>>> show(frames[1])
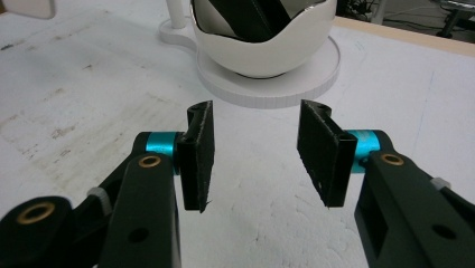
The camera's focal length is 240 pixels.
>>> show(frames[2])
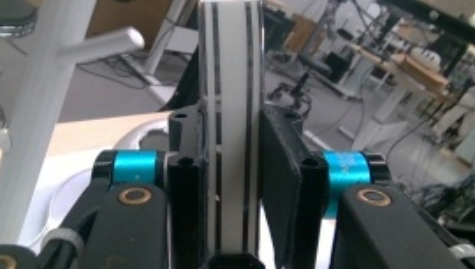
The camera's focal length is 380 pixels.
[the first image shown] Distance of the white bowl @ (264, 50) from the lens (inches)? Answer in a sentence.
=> The scene depth at the white bowl @ (264, 50) is 7.8 inches.
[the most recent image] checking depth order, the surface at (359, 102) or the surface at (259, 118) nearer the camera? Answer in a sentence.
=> Between the surface at (359, 102) and the surface at (259, 118), the one closer to the camera is the surface at (259, 118).
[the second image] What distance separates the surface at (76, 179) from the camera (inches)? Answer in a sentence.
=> From the lens, the surface at (76, 179) is about 13.8 inches away.
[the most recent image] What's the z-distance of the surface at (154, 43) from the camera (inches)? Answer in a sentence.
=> The z-distance from the camera to the surface at (154, 43) is 95.7 inches.
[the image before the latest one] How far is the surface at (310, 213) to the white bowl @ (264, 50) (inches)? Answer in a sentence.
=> The vector from the surface at (310, 213) to the white bowl @ (264, 50) has a length of 5.2 inches.
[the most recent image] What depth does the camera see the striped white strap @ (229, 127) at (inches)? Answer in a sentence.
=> The striped white strap @ (229, 127) lies at roughly 3.9 inches from the camera.
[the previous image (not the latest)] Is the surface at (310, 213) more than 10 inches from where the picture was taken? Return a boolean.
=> false
